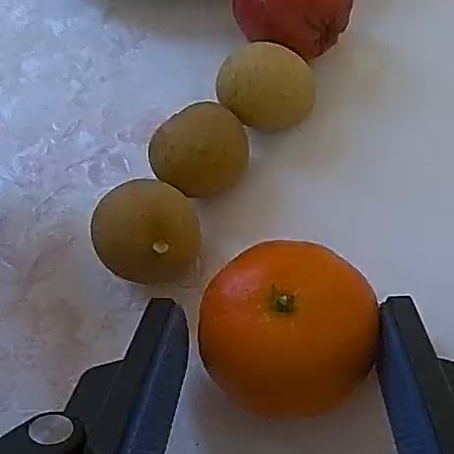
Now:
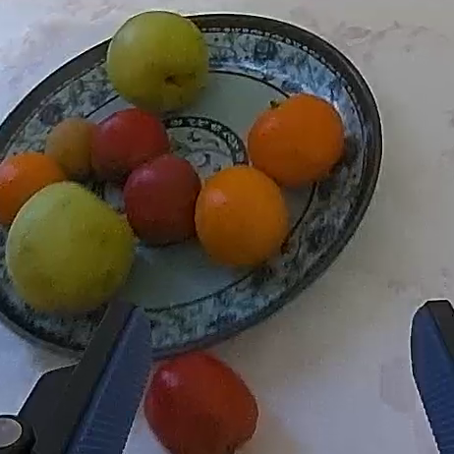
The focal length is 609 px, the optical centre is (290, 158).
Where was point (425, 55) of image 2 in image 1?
out of view
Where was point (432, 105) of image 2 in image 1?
out of view
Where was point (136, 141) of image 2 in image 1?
out of view
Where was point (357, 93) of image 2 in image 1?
out of view
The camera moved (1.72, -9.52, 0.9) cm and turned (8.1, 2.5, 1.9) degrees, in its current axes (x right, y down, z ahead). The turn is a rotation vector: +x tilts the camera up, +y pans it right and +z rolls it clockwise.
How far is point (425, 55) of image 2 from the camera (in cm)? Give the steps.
Same point in image 1: out of view, so can't triangulate
Depth by eye ~ 27.6 cm
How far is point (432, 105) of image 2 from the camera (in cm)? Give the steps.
Same point in image 1: out of view, so can't triangulate
Depth by eye ~ 25.4 cm
